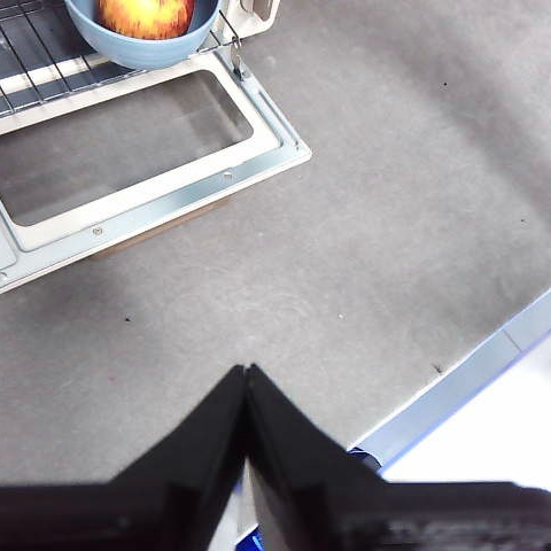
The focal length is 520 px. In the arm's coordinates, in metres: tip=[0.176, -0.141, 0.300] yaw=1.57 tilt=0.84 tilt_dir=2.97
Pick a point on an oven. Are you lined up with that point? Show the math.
Oven: pixel (64, 152)
Going straight down, the gripper lands at: (173, 497)
Error right in the image: about -0.116 m
Error up in the image: about 0.290 m
Image right, in the arm's axes = (cos(yaw), sin(yaw)) = (cos(1.57), sin(1.57)) = (0.001, 1.000)
Image up, in the arm's axes = (-sin(yaw), cos(yaw)) = (-1.000, 0.001)
Move = error right * image right + error up * image up = -0.116 * (0.001, 1.000) + 0.290 * (-1.000, 0.001) = (-0.290, -0.116) m
New position = tip + move = (0.176, -0.141) + (-0.290, -0.116) = (-0.114, -0.257) m
Distance to move = sqrt((-0.290)^2 + (-0.116)^2) = 0.312 m
Lined up (within 0.02 m)? 0.312 >= 0.02, so no
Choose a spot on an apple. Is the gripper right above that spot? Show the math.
Apple: pixel (156, 20)
Going straight down, the gripper lands at: (173, 497)
Error right in the image: about -0.040 m
Error up in the image: about 0.343 m
Image right, in the arm's axes = (cos(yaw), sin(yaw)) = (cos(1.57), sin(1.57)) = (0.001, 1.000)
Image up, in the arm's axes = (-sin(yaw), cos(yaw)) = (-1.000, 0.001)
Move = error right * image right + error up * image up = -0.040 * (0.001, 1.000) + 0.343 * (-1.000, 0.001) = (-0.343, -0.040) m
New position = tip + move = (0.176, -0.141) + (-0.343, -0.040) = (-0.167, -0.181) m
Distance to move = sqrt((-0.343)^2 + (-0.040)^2) = 0.345 m
Lined up (within 0.02 m)? 0.345 >= 0.02, so no
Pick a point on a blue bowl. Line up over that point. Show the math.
Blue bowl: pixel (130, 52)
Going straight down, the gripper lands at: (173, 497)
Error right in the image: about -0.056 m
Error up in the image: about 0.297 m
Image right, in the arm's axes = (cos(yaw), sin(yaw)) = (cos(1.57), sin(1.57)) = (0.001, 1.000)
Image up, in the arm's axes = (-sin(yaw), cos(yaw)) = (-1.000, 0.001)
Move = error right * image right + error up * image up = -0.056 * (0.001, 1.000) + 0.297 * (-1.000, 0.001) = (-0.297, -0.056) m
New position = tip + move = (0.176, -0.141) + (-0.297, -0.056) = (-0.121, -0.197) m
Distance to move = sqrt((-0.297)^2 + (-0.056)^2) = 0.302 m
Lined up to begin with (within 0.02 m)? 0.302 >= 0.02, so no
